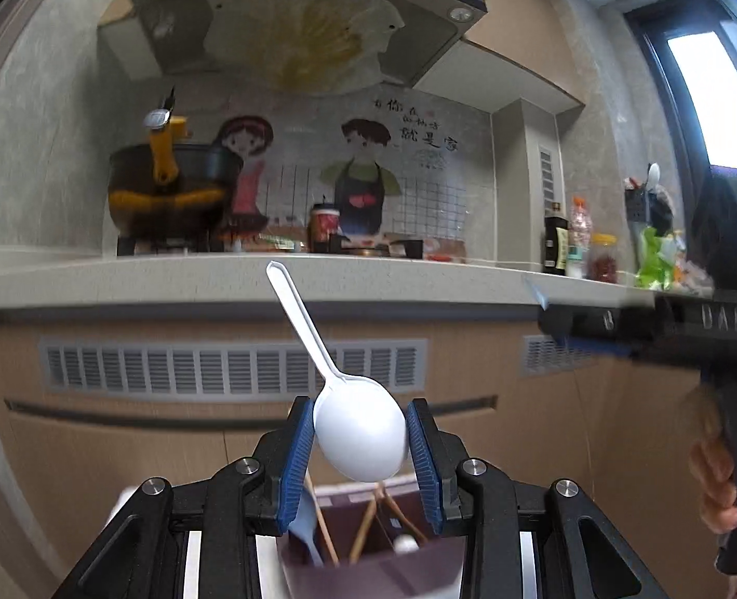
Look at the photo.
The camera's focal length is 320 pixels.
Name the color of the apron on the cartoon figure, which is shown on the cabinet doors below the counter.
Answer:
Dark, but the figure is on the wall above the counter.
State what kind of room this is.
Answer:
A kitchen.
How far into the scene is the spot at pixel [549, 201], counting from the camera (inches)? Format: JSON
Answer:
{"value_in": 38.5}
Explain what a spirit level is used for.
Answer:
A spirit level is used to check whether a surface is perfectly horizontal or vertical.
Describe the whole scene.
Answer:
A gripper with blue-lined jaws holds a white spoon above a dark container of utensils. Behind it is a kitchen counter with a dark wok-like pan, bottles and jars, and a wall decorated with cartoon figures. A hand and another black device are visible at the right.
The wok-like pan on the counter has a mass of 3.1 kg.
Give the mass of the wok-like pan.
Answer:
3.1 kg
